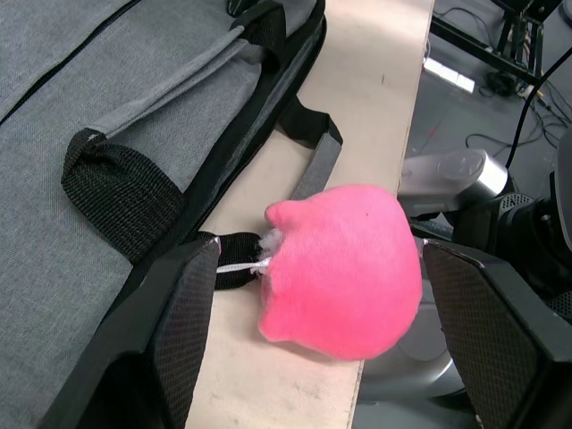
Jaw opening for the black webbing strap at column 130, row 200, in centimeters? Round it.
4
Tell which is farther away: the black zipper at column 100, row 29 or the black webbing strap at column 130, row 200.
black zipper
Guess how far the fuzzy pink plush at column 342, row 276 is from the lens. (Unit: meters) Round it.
0.14
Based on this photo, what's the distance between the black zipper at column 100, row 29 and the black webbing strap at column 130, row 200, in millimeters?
113
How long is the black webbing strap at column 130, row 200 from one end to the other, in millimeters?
57
